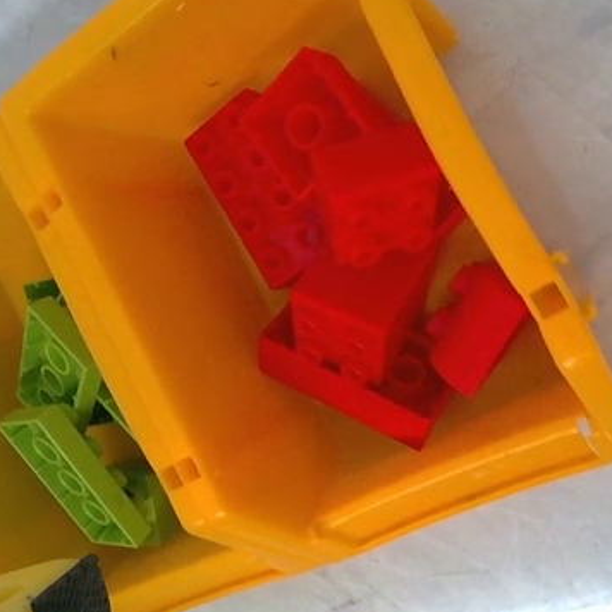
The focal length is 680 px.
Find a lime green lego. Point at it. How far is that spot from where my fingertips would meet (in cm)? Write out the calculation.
Where the fingertips would meet: at (382, 592), depth ≈ 9.3 cm
Lime green lego: at (45, 434), depth ≈ 24.5 cm
Ahead = object depth - fingertip depth = 24.5 - 9.3 = 15.2 cm
Right of the fingertips ≈ -12.0 cm
Down from the fingertips ≈ 0.0 cm
Distance = √(ahead² + right² + down²) = √(15.2² + (-12.0)² + 0.0²) = 19.4 cm
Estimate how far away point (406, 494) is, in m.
0.21
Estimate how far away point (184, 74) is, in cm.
21.3
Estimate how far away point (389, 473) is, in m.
0.23
